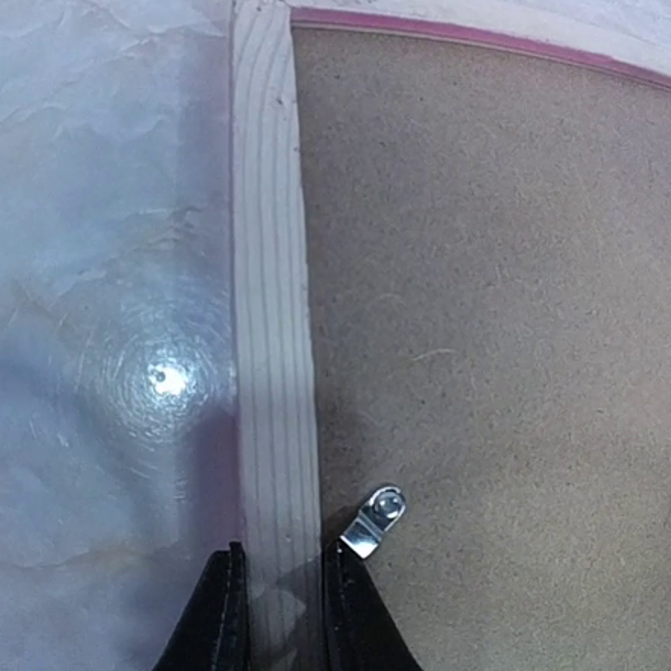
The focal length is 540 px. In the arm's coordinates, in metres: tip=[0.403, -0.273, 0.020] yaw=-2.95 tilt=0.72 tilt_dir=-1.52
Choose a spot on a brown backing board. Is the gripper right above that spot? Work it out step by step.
Brown backing board: pixel (533, 237)
Where the gripper would land: (276, 562)
Error right in the picture ≈ 0.067 m
Error up in the picture ≈ 0.073 m
Picture right, in the arm's axes = (cos(yaw), sin(yaw)) = (cos(-2.95), sin(-2.95)) = (-0.982, -0.190)
Picture up, in the arm's axes = (-sin(yaw), cos(yaw)) = (0.190, -0.982)
Move = error right · picture right + error up · picture up = 0.067 · (-0.982, -0.190) + 0.073 · (0.190, -0.982) = (-0.052, -0.084) m
New position = tip + move = (0.403, -0.273) + (-0.052, -0.084) = (0.351, -0.357) m
Length of the move = √((-0.052)² + (-0.084)²) = 0.099 m
Lined up (within 0.02 m)? 0.099 ≥ 0.02, so no
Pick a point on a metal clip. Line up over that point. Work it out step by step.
Metal clip: pixel (384, 507)
Where the gripper would land: (276, 562)
Error right in the picture ≈ 0.024 m
Error up in the picture ≈ 0.012 m
Picture right, in the arm's axes = (cos(yaw), sin(yaw)) = (cos(-2.95), sin(-2.95)) = (-0.982, -0.190)
Picture up, in the arm's axes = (-sin(yaw), cos(yaw)) = (0.190, -0.982)
Move = error right · picture right + error up · picture up = 0.024 · (-0.982, -0.190) + 0.012 · (0.190, -0.982) = (-0.021, -0.016) m
New position = tip + move = (0.403, -0.273) + (-0.021, -0.016) = (0.382, -0.289) m
Length of the move = √((-0.021)² + (-0.016)²) = 0.026 m
Lined up to begin with (within 0.02 m)? 0.026 ≥ 0.02, so no
